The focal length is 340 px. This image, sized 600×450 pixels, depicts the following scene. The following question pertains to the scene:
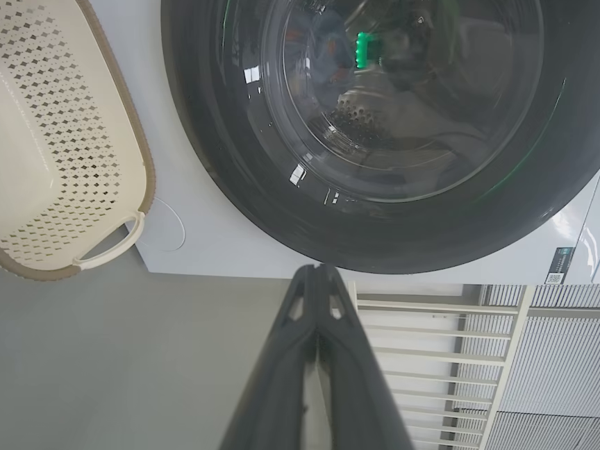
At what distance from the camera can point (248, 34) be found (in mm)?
349

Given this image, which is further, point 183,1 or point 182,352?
point 182,352

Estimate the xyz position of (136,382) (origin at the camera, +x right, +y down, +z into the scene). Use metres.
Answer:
(-0.278, 0.271, 0.606)

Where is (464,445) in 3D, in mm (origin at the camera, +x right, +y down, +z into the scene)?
(927, 1243, 1855)

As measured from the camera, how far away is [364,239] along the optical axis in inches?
16.76

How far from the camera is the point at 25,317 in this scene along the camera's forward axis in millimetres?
431

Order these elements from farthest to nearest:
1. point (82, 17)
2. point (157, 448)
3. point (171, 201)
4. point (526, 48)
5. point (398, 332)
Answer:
1. point (398, 332)
2. point (157, 448)
3. point (171, 201)
4. point (82, 17)
5. point (526, 48)

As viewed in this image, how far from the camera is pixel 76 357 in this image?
49.7 cm

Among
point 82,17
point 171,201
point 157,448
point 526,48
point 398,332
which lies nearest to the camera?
point 526,48

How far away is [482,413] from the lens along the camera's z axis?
1.712 m

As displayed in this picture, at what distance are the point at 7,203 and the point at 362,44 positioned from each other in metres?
0.462

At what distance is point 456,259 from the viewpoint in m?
0.397

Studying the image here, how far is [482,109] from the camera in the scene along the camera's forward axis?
34.9 cm

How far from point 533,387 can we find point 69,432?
1.926 metres

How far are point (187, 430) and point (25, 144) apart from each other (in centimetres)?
62.6

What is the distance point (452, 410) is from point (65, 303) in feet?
6.271

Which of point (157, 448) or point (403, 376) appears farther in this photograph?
point (403, 376)

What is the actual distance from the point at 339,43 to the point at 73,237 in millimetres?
380

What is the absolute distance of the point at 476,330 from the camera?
145.5 centimetres

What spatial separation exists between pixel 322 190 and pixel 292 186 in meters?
0.039

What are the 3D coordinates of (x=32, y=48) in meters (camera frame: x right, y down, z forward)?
(-0.309, -0.204, 0.396)

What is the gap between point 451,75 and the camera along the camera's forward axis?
351 millimetres
